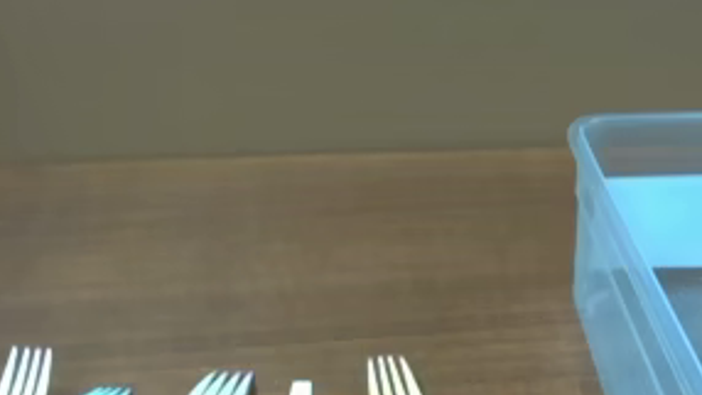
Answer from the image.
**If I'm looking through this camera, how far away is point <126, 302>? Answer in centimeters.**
Approximately 45.4 cm.

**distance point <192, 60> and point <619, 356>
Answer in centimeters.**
Approximately 40.3 cm.

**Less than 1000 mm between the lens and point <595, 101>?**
Yes.

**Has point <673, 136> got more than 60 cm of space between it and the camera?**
No.

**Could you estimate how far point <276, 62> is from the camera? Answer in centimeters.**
Estimated at 60.7 cm.

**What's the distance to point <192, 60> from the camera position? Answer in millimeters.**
The depth is 609 mm.

